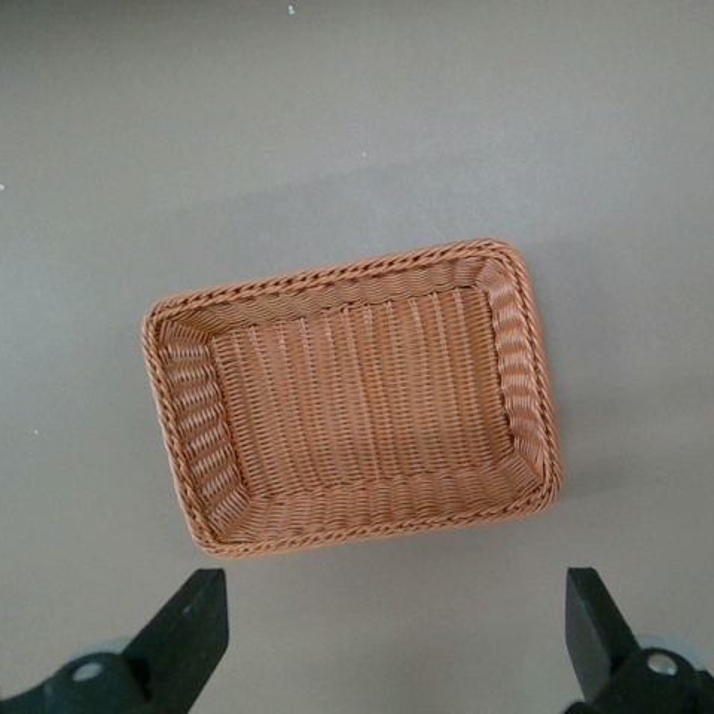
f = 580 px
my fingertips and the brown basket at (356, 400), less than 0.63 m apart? yes
